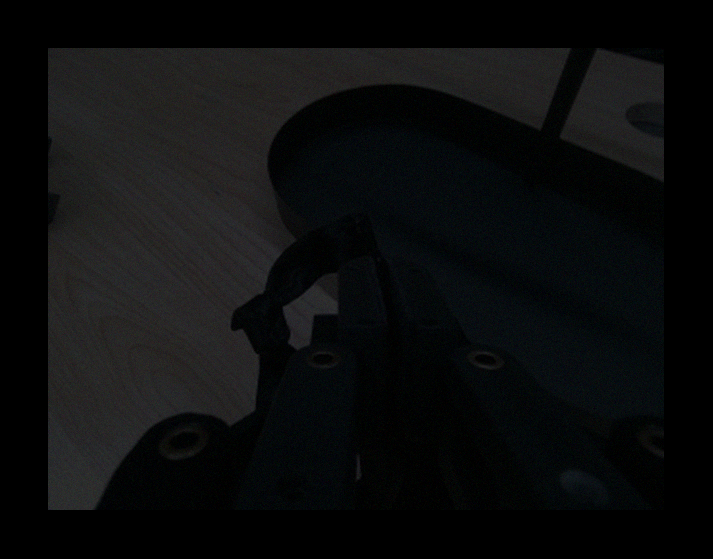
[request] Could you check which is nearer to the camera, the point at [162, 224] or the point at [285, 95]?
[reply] The point at [162, 224].
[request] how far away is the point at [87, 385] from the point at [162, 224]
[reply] 11.4 cm.
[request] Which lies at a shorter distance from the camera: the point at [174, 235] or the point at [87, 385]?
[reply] The point at [87, 385].
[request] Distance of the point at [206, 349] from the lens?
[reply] 22.0 cm.
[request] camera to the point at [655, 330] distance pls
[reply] 21.5 cm.
